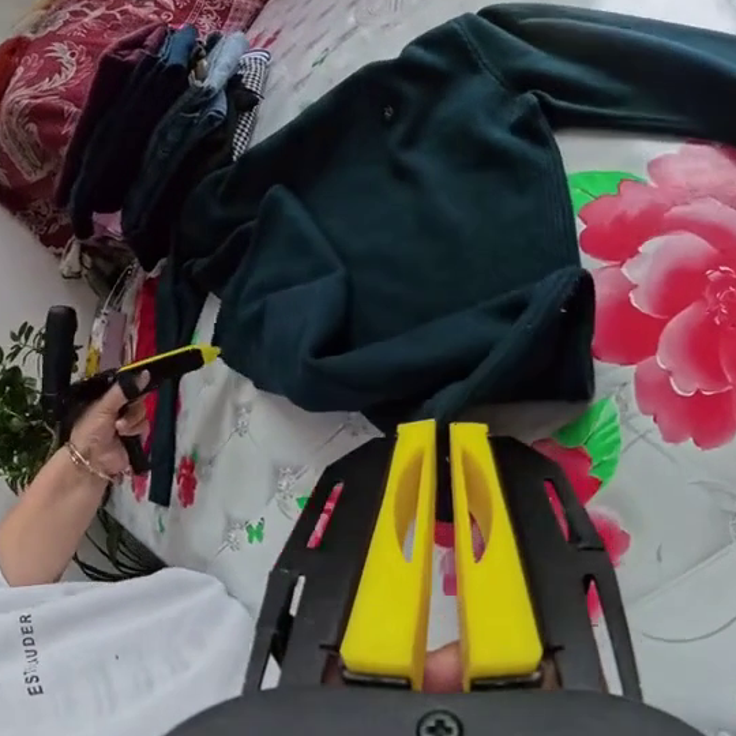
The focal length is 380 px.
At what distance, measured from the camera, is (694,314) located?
0.205 metres

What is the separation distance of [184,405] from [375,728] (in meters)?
0.780

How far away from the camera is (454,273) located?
1.119 feet

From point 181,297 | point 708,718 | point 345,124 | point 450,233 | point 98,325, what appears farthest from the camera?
point 98,325

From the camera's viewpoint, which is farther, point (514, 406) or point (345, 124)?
point (345, 124)

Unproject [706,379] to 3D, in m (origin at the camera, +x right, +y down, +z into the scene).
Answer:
(0.225, -0.002, 0.192)

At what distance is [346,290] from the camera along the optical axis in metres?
0.427

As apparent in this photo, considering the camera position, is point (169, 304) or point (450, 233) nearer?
point (450, 233)

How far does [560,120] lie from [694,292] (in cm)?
21.7

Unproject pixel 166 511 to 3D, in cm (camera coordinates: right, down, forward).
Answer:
(-44.5, 28.9, 73.2)

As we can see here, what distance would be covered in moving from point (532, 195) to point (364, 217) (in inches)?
7.89

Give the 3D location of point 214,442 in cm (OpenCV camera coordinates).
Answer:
(-26.3, 11.7, 61.8)

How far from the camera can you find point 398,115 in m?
0.434

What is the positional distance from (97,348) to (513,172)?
4.868 ft

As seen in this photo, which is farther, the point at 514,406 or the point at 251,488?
the point at 251,488

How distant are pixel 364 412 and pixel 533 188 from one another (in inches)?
10.30

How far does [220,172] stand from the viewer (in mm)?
683

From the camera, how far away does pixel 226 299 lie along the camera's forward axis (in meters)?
0.592

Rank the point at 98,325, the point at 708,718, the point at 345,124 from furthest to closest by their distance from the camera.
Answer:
the point at 98,325, the point at 345,124, the point at 708,718

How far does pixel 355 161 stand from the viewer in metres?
0.482

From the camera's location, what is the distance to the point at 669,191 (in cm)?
22.9

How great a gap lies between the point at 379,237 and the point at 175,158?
60.4cm

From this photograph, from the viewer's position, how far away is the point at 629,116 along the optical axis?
9.98 inches
